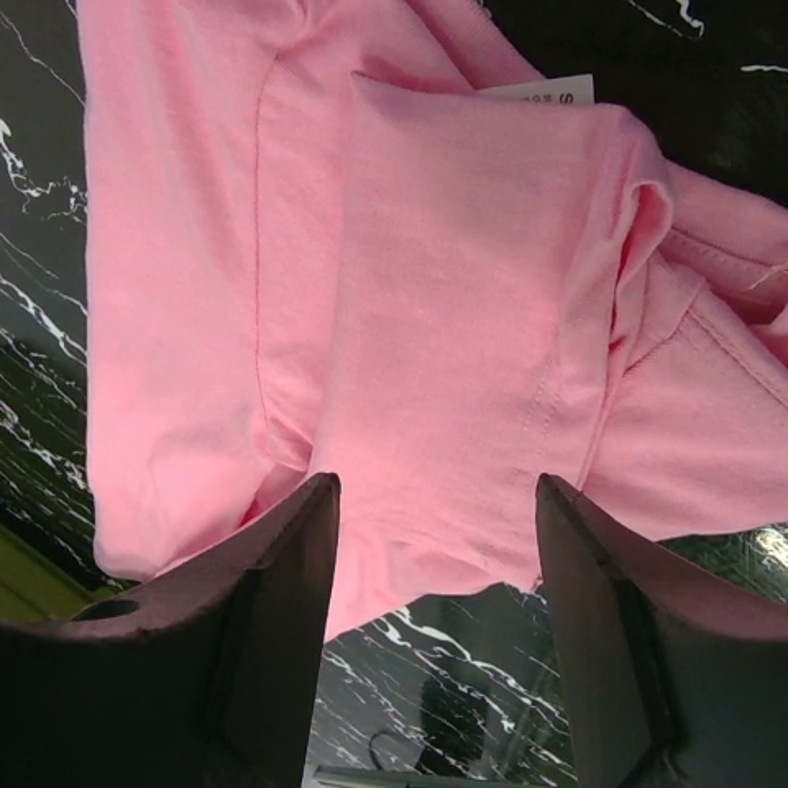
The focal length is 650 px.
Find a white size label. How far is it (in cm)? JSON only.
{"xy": [565, 89], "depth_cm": 14.0}
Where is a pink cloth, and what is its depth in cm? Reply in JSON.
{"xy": [406, 283], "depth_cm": 18.5}
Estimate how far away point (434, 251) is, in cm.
17.3
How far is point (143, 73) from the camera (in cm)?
18.6
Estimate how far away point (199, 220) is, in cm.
21.9
